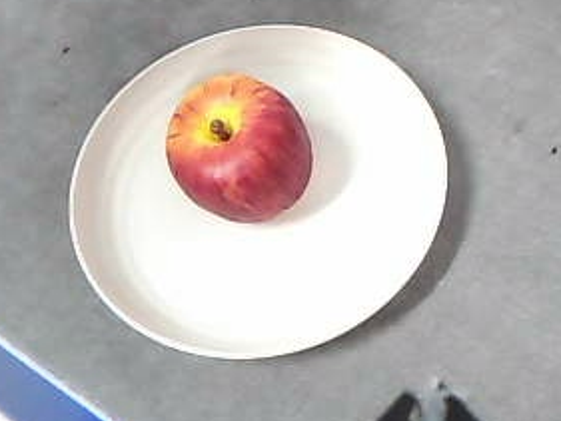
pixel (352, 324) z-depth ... 44 centimetres
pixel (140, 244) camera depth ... 50 centimetres
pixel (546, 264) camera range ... 46 centimetres
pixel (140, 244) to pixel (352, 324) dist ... 13 centimetres
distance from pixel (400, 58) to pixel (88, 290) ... 22 centimetres
